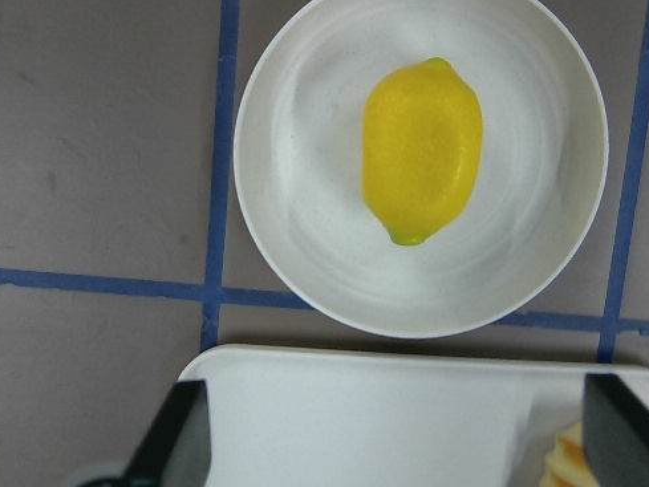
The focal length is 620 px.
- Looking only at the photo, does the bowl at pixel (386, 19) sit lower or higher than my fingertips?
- higher
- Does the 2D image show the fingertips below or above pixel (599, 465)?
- above
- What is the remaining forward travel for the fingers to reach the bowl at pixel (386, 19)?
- 7.3 inches
